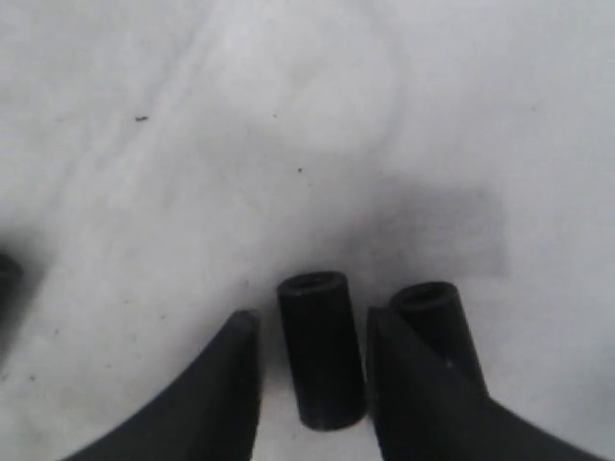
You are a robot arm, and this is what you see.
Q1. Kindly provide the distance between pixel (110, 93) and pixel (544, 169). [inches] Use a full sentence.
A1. Measured in 3D, the distance from pixel (110, 93) to pixel (544, 169) is 5 inches.

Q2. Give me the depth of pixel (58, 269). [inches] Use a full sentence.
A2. The camera sees pixel (58, 269) at a depth of 4 inches.

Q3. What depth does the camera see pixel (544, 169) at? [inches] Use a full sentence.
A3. The image puts pixel (544, 169) at a depth of 5 inches.

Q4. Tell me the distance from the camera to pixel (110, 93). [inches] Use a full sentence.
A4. The distance between the lens and pixel (110, 93) is 4 inches.

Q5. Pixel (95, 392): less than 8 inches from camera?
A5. Yes.

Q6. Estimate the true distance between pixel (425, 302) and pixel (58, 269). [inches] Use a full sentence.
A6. Pixel (425, 302) and pixel (58, 269) sit about 4 inches from each other.

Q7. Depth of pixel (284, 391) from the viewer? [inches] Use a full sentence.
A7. From the viewpoint of this photo, pixel (284, 391) is 5 inches away.

